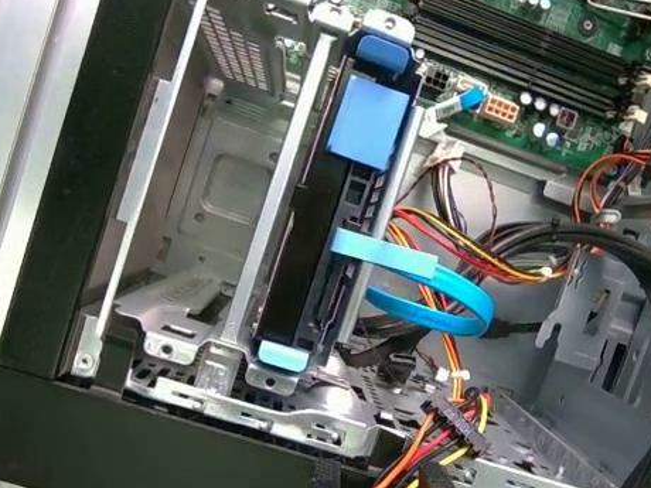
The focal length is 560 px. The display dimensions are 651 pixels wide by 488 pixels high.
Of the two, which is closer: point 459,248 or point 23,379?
point 23,379

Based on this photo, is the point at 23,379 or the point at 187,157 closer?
the point at 23,379

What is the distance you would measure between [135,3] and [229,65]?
0.126 m

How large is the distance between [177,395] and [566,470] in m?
0.167

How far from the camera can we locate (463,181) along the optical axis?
0.340m

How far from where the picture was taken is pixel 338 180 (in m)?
0.189

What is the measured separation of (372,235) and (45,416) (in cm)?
11.8

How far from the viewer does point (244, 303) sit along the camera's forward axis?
18.8 cm

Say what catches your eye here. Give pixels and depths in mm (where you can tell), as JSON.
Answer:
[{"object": "light blue ribbon cable", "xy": [470, 299]}, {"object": "disk", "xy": [331, 228], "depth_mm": 189}, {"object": "grey metal drive cage", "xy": [191, 205], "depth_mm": 334}]

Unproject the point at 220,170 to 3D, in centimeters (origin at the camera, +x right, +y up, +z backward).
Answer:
(-6.2, 4.3, -33.5)

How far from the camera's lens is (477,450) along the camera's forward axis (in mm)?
172

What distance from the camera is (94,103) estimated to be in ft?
0.539

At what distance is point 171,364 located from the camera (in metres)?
0.183

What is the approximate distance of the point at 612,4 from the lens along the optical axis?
326 mm

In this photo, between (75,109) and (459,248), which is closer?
(75,109)

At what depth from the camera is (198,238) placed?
1.099ft

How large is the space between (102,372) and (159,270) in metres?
0.165

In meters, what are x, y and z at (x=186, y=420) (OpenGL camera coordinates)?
(-0.043, -0.055, -0.171)
